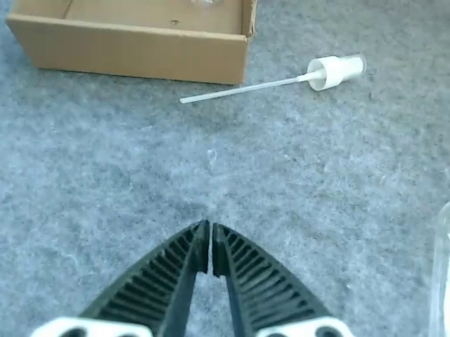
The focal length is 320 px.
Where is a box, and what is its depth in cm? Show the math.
Position in the image: (185, 40)
Endpoints: (20, 42), (247, 42)
Span in pixels = 247 - 20 = 227 px
True span ≈ 15.0 cm
Depth = focal length * true span / span in pixels = 320 * 15.0 / 227 = 21.1 cm
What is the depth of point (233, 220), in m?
0.182
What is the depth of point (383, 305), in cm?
16.5
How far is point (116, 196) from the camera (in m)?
0.183
